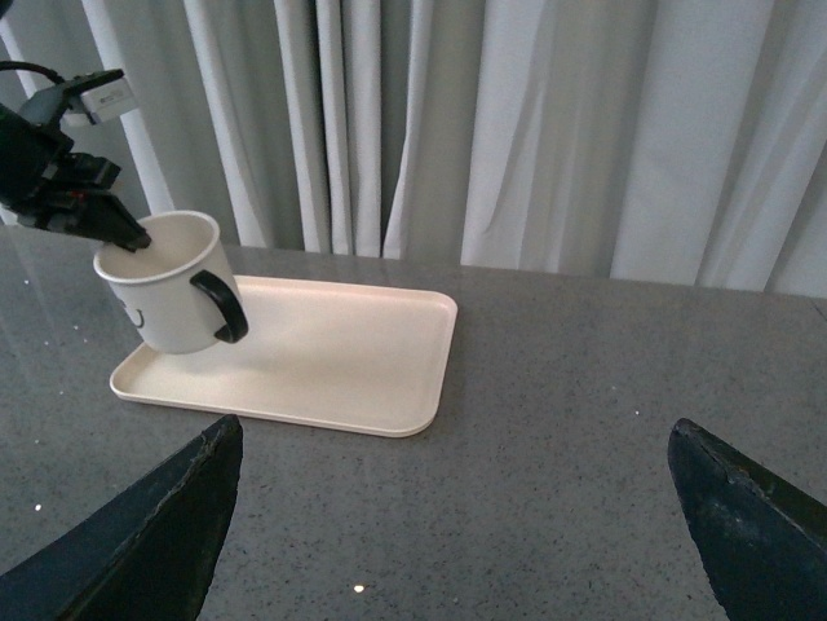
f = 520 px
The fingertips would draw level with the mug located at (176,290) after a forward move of 28.0cm.
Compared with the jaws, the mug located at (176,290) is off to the left.
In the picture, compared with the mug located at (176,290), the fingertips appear lower.
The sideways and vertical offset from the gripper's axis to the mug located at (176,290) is 19.4cm left and 11.3cm down.
